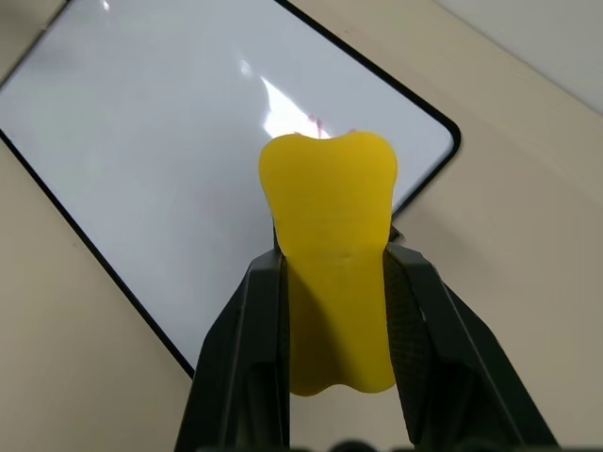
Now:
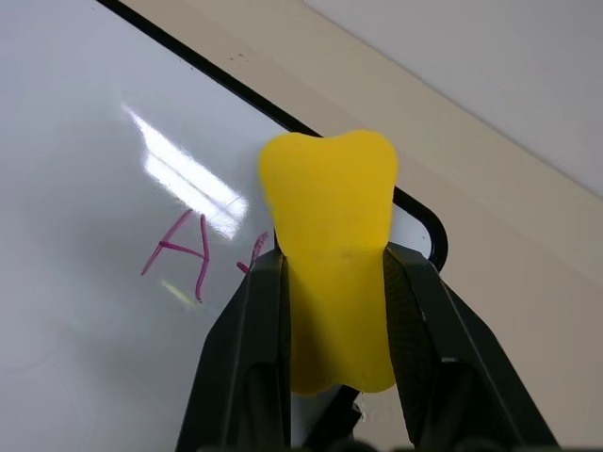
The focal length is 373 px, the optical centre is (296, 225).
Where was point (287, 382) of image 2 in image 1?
on the gripper
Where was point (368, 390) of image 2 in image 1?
on the gripper
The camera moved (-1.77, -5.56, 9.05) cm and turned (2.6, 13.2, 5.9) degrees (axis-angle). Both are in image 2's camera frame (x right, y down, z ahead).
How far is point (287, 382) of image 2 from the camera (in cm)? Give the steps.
Match in image 1: it moves with the camera, so can't triangulate
Depth: about 7.1 cm
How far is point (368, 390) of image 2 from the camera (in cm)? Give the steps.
Match in image 1: it moves with the camera, so can't triangulate
Depth: about 9.1 cm
